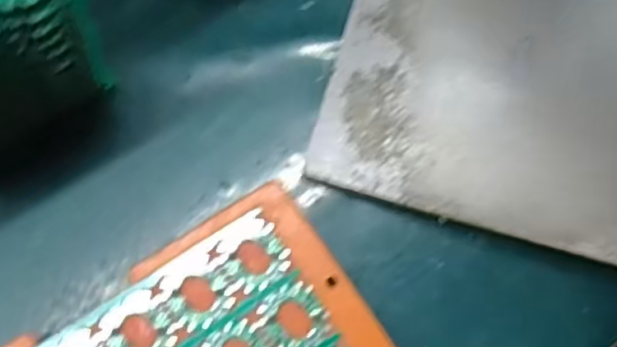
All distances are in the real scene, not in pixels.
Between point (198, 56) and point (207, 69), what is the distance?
0.033ft

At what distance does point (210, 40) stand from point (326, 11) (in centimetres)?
7.6

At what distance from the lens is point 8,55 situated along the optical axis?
0.293 metres

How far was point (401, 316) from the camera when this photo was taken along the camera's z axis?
1.158 ft

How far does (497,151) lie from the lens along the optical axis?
370mm

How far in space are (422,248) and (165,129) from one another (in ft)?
0.543

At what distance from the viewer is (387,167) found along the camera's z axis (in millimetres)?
370

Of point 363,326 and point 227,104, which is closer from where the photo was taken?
point 363,326

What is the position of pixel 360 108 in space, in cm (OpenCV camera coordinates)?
(3.2, -3.9, 38.0)

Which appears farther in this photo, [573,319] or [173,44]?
[173,44]

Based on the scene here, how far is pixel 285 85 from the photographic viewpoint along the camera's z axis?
39.4 cm

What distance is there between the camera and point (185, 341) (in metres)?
0.334

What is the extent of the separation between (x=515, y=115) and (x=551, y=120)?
0.071 ft

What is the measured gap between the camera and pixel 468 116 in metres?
0.376

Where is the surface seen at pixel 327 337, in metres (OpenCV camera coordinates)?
(0.011, 0.084, 0.338)

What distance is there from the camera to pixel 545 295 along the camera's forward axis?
1.191 ft

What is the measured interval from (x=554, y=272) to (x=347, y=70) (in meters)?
0.169

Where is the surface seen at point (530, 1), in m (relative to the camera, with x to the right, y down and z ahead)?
(0.140, -0.108, 0.395)

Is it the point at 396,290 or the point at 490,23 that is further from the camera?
the point at 490,23

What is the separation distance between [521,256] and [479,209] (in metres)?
0.041

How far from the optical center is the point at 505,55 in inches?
15.21
